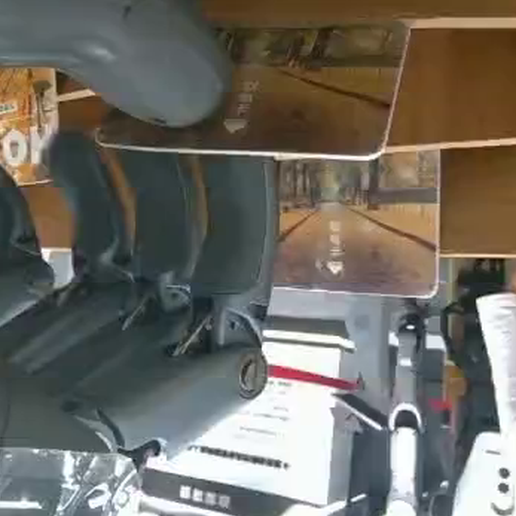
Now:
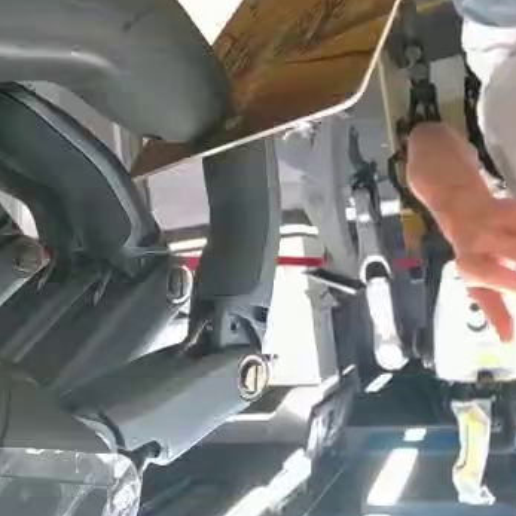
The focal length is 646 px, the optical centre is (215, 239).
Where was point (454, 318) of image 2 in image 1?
[478, 495]
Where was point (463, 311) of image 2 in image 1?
[490, 489]
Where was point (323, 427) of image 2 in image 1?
out of view
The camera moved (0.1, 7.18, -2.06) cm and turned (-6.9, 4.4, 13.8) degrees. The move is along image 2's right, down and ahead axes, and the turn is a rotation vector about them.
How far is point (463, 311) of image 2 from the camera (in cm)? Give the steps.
In image 1: (490, 489)
Lens distortion: small
Corrected for the turn = (490, 489) rotated by (6.9, -4.4, -13.8) degrees = (465, 336)
Disparity in y = 336 - 311 = 25 px
Pixels from centre = 336 - 239 = 97 px
Depth = (focal length * move down - pixels from centre * move ahead) / disparity = (646 * 7.18 - 97 * (-2.06)) / 25 = (4638.28 - (-199.82)) / 25 = 4838.1 / 25 = 193.5 cm
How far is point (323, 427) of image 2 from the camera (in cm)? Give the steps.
In image 1: out of view, so can't triangulate
Estimated depth ≈ 512.1 cm
